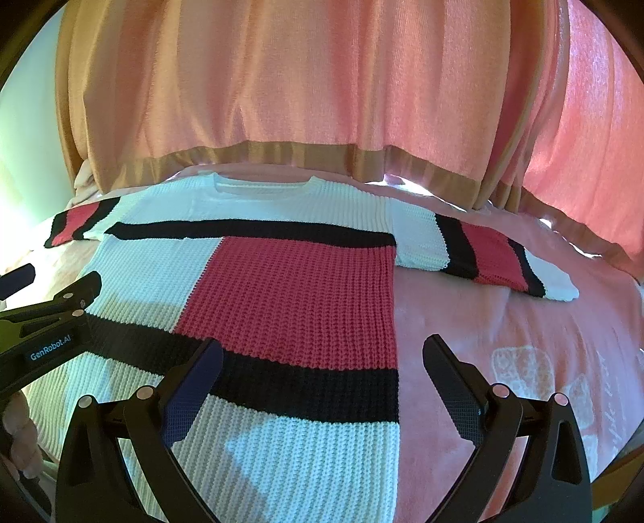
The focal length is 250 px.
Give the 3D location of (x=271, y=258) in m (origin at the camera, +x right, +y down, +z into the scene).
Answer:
(-0.060, -0.013, 0.283)

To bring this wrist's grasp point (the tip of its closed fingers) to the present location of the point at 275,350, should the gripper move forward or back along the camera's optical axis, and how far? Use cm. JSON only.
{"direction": "forward", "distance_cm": 6.8}

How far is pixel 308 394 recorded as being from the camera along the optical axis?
0.17 metres

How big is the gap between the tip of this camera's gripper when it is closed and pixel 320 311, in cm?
10.5

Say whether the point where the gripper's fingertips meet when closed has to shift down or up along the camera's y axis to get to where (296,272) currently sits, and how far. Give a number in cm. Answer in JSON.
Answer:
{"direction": "up", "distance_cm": 3.3}

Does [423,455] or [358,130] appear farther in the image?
[358,130]

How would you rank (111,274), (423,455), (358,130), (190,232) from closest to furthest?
(423,455)
(111,274)
(190,232)
(358,130)

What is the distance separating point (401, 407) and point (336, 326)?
0.307 ft

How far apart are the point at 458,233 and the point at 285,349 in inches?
12.83

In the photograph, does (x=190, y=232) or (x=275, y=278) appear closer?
(x=275, y=278)

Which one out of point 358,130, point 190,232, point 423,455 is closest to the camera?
point 423,455

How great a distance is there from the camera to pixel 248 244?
0.30 m

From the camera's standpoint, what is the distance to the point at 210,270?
0.26 meters

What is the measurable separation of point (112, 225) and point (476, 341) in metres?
0.57

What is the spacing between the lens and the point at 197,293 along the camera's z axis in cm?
23.3

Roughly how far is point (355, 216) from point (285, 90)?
0.28 m

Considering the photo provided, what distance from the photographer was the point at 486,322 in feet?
0.80

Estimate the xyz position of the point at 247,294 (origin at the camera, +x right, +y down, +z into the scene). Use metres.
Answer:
(-0.076, 0.025, 0.240)

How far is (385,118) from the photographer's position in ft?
1.27

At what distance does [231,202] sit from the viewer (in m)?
0.38

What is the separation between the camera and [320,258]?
290mm

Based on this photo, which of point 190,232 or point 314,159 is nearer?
point 190,232

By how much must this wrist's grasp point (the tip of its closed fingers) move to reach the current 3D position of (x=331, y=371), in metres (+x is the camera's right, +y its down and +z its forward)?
(0.005, 0.045, 0.059)

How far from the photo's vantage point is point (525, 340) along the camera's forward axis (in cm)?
22.4

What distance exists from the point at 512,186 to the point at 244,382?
622 mm

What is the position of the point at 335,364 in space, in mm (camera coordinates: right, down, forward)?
(9, 78, 194)

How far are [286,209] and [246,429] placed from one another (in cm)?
30.9
